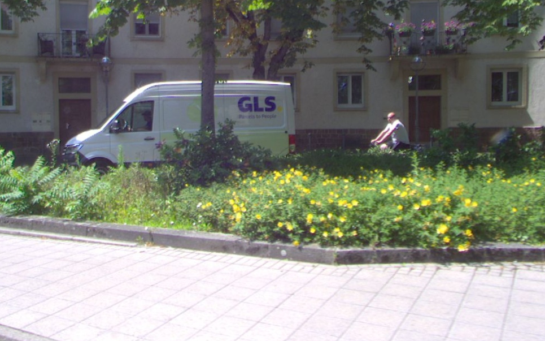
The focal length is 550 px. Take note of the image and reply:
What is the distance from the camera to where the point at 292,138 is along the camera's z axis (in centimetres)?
1391

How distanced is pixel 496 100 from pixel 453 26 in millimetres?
3806

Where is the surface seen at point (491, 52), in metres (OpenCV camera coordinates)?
(9.14, -4.84, 24.63)

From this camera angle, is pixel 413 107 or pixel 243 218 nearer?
pixel 243 218

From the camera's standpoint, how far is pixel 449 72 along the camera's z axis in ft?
81.7

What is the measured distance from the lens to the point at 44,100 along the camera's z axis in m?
22.3

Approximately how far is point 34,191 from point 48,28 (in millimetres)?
16555

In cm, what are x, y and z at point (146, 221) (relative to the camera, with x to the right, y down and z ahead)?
(-161, 63, 700)

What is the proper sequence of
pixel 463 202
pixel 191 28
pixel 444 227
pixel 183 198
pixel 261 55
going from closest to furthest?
pixel 444 227, pixel 463 202, pixel 183 198, pixel 261 55, pixel 191 28

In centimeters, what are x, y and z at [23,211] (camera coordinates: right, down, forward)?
(-364, 60, 777)

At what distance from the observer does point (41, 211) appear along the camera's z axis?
308 inches

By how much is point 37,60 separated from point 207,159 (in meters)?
16.9

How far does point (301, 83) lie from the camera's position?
25.0 m

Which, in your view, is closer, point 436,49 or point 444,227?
point 444,227

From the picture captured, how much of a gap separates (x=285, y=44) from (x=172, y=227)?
1442cm

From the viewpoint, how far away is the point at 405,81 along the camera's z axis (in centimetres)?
2506

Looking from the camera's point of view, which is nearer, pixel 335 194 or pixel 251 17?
pixel 335 194

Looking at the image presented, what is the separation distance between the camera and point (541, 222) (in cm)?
577

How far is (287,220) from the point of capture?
5763mm

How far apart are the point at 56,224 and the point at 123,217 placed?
86 cm

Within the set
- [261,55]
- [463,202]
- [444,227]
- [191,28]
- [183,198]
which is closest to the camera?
[444,227]

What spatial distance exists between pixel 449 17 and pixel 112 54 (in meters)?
14.6

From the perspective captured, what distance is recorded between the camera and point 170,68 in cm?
2389
